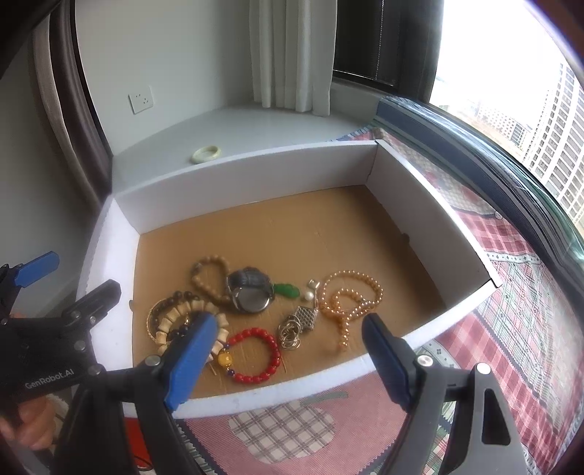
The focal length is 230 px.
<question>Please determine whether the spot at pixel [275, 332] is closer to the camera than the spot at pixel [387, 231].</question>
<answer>Yes.</answer>
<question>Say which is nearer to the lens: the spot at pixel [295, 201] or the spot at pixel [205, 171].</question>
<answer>spot at pixel [205, 171]</answer>
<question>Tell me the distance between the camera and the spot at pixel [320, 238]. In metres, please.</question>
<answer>0.337</answer>
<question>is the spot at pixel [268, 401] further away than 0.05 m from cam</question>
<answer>Yes.</answer>
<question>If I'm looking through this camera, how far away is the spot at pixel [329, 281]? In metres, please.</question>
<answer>0.294</answer>
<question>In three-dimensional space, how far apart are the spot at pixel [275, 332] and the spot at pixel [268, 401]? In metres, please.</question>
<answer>0.124</answer>
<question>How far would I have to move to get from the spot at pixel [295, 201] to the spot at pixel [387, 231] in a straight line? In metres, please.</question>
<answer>0.165</answer>
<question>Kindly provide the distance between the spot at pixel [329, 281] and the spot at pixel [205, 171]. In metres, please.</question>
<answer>0.238</answer>
